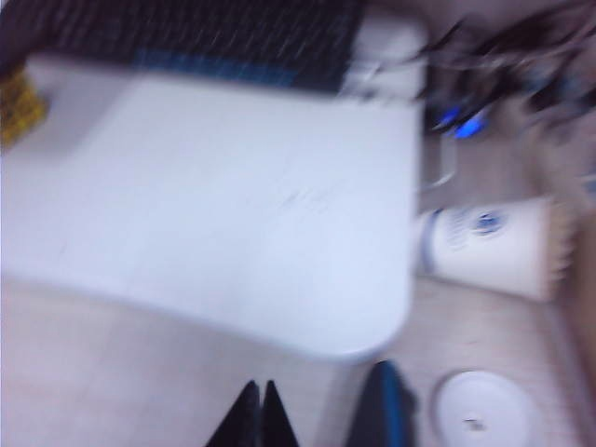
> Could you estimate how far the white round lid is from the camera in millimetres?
296 millimetres
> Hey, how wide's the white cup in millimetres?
62 millimetres
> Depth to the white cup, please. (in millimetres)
304 millimetres
